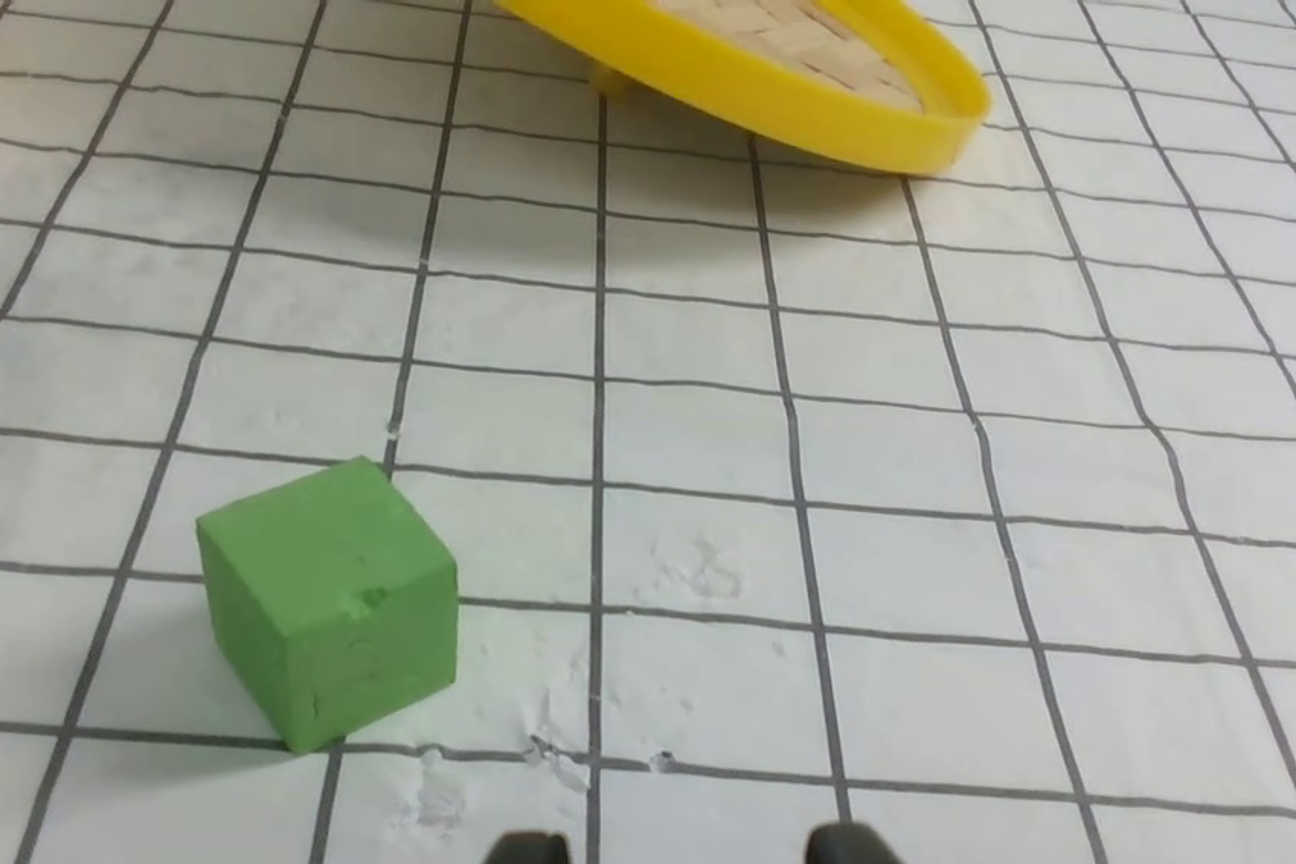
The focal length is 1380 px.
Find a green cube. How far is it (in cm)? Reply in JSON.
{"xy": [327, 561], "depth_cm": 24.0}
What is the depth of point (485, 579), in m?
0.291
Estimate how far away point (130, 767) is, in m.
0.248
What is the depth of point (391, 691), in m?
0.257
